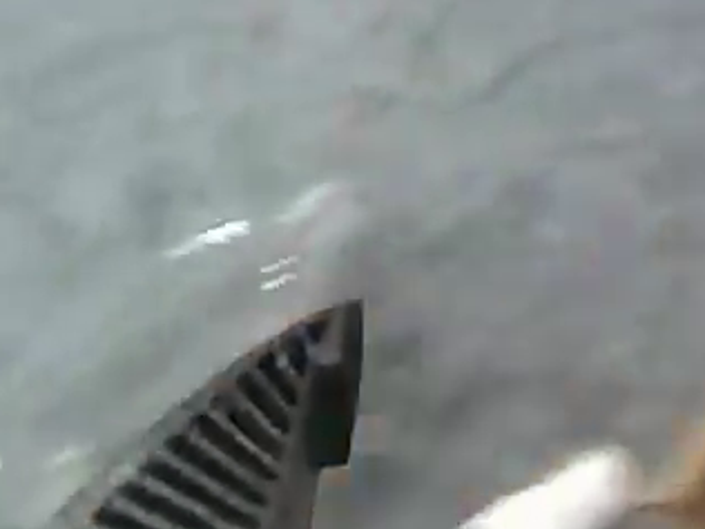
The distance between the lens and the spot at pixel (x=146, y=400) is 295 millimetres.
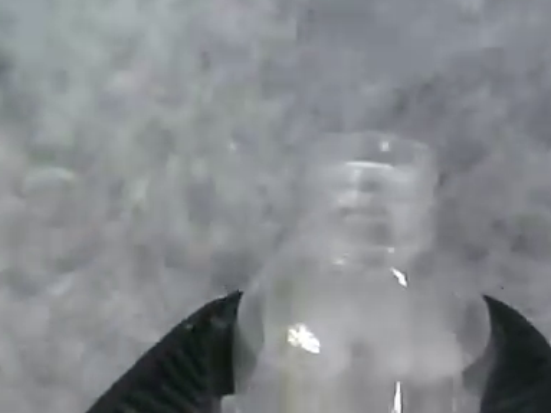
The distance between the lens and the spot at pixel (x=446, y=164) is 110 millimetres.
